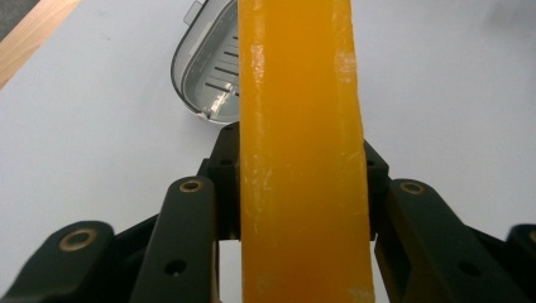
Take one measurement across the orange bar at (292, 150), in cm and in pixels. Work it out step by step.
Physical size: about 3.4 cm
Opposite edges: (241, 152), (363, 149)
Size in pixels = sqrt((363 - 241)^2 + (152 - 149)^2) = 122 px
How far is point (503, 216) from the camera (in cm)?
23.1
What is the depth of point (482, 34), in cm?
26.6
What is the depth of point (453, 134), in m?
0.247
